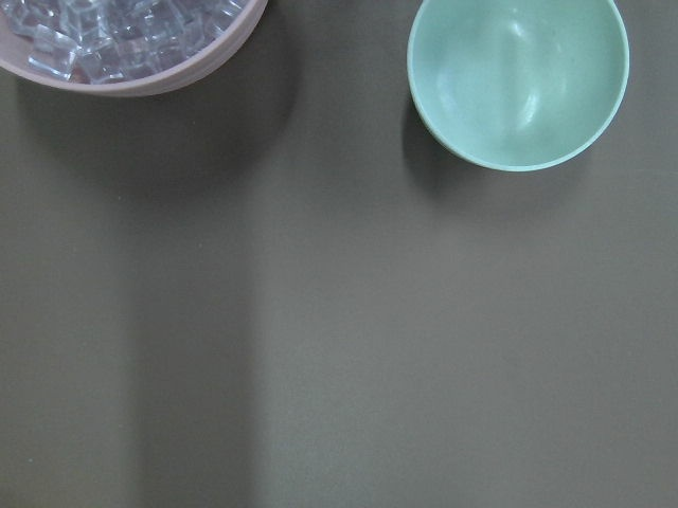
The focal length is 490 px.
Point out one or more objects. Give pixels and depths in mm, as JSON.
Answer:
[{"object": "green bowl", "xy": [517, 80], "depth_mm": 351}]

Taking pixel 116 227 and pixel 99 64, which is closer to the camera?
pixel 99 64

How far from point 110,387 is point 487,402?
277mm

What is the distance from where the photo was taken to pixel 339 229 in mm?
357

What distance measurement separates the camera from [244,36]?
28.8 centimetres

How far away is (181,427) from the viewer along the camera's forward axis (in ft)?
1.180

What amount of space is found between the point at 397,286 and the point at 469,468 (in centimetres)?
14.6

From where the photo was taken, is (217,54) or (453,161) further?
(453,161)

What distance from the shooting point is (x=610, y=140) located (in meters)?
0.359

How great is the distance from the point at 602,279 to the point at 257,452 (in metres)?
0.284

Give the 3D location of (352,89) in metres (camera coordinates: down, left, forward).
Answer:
(-0.118, -0.009, 0.355)

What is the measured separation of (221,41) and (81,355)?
0.806ft

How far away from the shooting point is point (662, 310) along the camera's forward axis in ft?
1.190

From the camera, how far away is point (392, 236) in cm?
35.8

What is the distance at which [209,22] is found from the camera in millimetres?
293

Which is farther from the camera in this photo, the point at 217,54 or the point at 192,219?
the point at 192,219

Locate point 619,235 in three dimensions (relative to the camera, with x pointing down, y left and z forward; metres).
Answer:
(-0.013, -0.206, 0.361)

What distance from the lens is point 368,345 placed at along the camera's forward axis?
0.360 m
